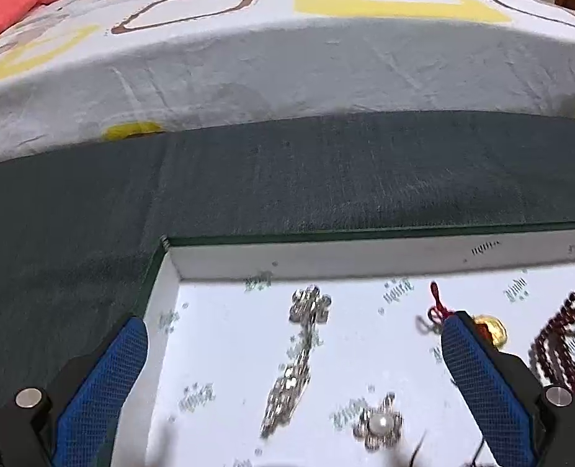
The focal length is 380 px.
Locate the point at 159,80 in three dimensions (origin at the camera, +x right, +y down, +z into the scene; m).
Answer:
(-0.139, -0.163, 0.374)

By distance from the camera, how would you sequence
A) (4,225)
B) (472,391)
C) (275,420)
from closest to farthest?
(472,391) < (275,420) < (4,225)

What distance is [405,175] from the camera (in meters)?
0.293

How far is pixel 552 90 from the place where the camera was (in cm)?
34.7

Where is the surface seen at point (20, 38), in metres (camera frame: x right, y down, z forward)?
(-0.613, -0.433, 0.629)

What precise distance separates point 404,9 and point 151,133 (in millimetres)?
311

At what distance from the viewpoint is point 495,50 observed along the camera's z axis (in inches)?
13.11

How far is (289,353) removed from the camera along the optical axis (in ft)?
0.600

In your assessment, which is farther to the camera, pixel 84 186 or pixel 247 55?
pixel 247 55

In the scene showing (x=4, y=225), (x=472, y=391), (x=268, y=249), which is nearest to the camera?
(x=472, y=391)

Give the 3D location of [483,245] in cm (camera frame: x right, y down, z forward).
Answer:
(10.8, 0.7, 19.1)

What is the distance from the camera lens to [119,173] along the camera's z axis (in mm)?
332

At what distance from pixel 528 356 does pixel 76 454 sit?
198 mm

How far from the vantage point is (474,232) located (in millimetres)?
186

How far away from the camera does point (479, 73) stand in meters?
0.348

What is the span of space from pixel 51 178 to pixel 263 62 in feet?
0.820

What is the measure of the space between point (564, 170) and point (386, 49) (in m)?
0.213

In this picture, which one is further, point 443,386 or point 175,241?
point 175,241

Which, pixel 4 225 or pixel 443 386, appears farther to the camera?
pixel 4 225

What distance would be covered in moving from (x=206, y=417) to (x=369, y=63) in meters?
0.343

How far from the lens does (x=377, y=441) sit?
5.81 inches

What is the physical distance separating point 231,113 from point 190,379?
28.7 centimetres

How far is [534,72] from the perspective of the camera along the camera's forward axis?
0.339 meters
